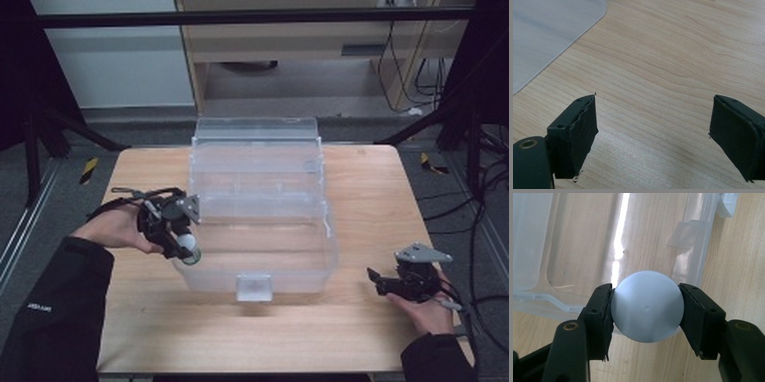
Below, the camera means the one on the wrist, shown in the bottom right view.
(1) Find the depth of point x=538, y=321. Measure in millimetres. Roughly is fine.
Solution: 240
(2) depth of point x=756, y=316
Measure in millimetres. Roughly is fine.
Solution: 234
(3) what's the real distance point x=533, y=260 to the white ball seen at x=647, y=306
Measure in millimetres. Roughly is fine.
Solution: 223
(4) How far away does the white ball seen at x=647, y=306 sit from the point where this was shot (millimetres)? Roughly is fine.
Solution: 86
(5) Can you estimate how far point x=645, y=346 is from point x=668, y=241 (millimetres)? Roughly is fine.
Solution: 147
